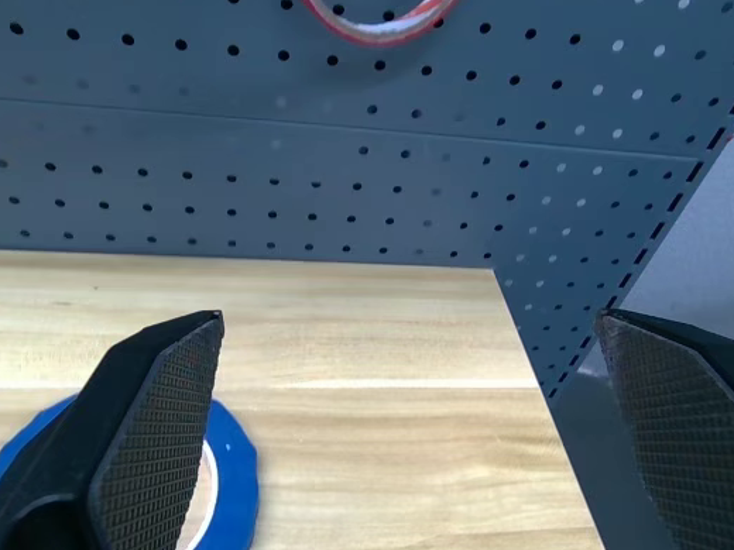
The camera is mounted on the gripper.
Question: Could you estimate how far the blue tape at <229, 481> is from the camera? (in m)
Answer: Estimated at 0.233 m.

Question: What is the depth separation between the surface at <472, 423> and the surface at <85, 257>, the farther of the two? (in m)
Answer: The surface at <85, 257> sits 0.051 m further back.

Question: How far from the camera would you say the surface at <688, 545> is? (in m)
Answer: Estimated at 0.075 m.

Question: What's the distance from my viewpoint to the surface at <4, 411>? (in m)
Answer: Looks like 0.255 m.

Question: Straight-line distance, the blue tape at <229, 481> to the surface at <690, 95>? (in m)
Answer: Looks like 0.330 m.

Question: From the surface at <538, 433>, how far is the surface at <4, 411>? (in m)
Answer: Looks like 0.262 m.

